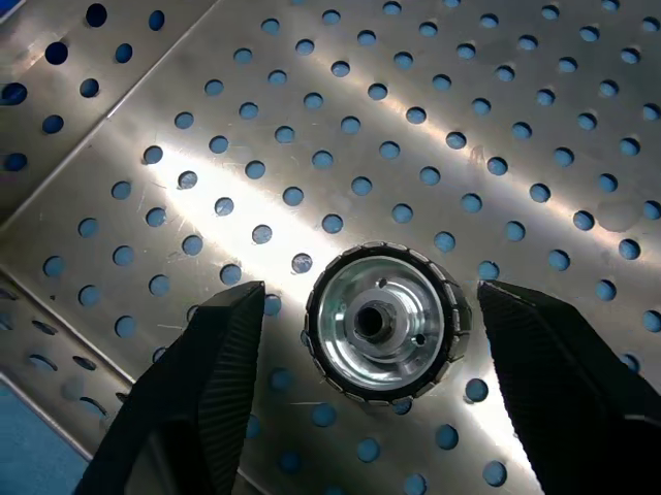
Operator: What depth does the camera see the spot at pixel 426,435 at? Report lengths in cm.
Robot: About 11.1 cm
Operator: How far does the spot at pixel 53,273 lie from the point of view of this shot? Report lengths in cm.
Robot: About 12.7 cm
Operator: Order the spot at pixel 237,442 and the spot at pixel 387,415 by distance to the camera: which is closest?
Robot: The spot at pixel 237,442
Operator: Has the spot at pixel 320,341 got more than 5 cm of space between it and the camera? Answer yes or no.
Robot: Yes
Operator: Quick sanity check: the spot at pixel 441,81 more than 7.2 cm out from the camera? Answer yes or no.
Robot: Yes
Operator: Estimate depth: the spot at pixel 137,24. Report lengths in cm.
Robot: About 13.1 cm
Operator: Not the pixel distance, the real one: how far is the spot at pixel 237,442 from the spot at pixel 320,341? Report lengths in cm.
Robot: About 3.8 cm
